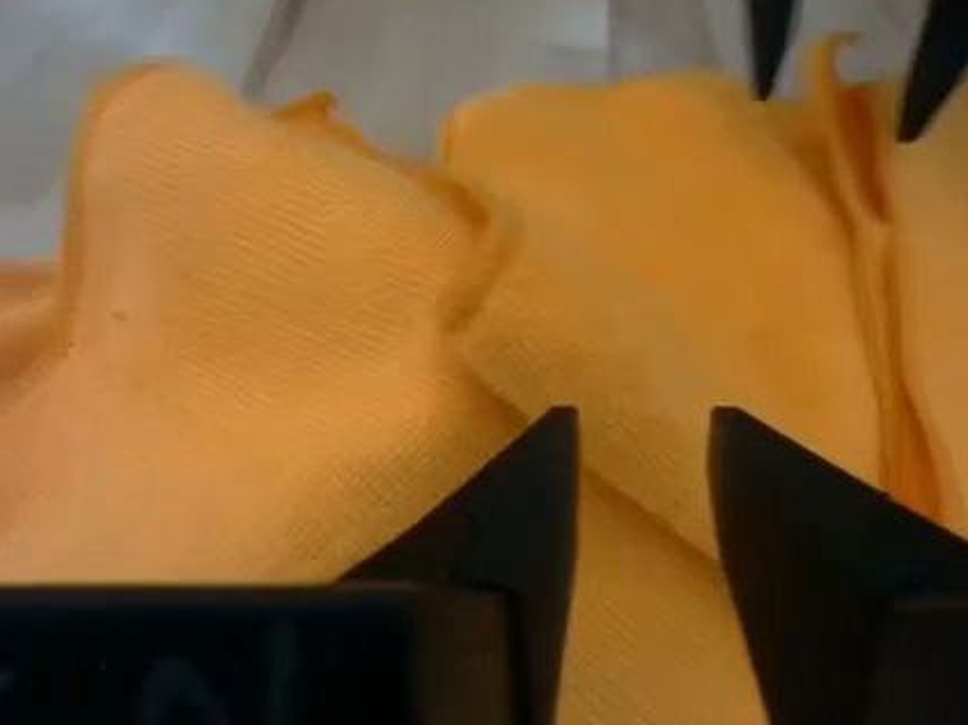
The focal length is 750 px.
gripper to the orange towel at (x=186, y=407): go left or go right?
Left
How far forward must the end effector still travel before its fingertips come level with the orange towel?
3.1 centimetres
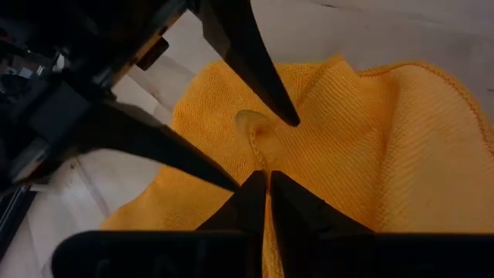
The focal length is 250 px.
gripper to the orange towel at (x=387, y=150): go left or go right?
Right
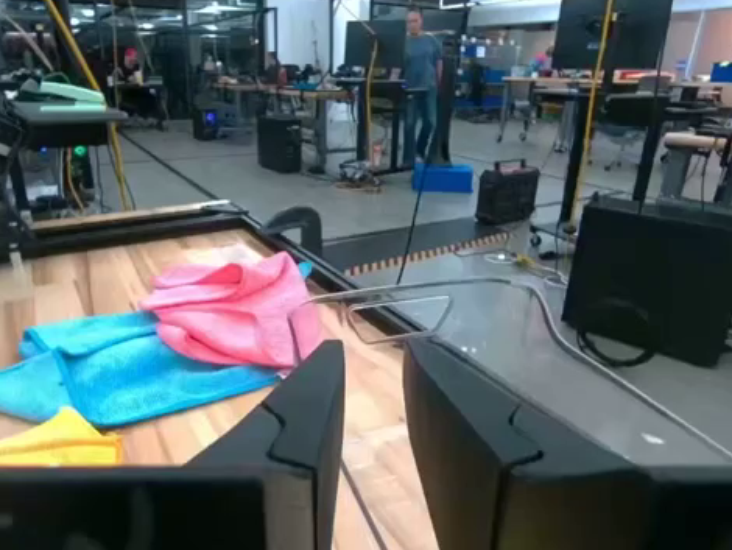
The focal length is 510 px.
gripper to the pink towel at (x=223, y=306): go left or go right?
Left
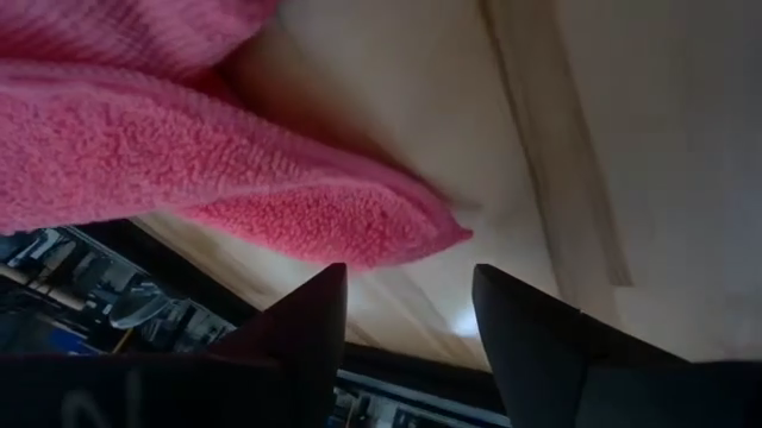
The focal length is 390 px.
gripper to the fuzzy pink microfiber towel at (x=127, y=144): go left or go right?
Left
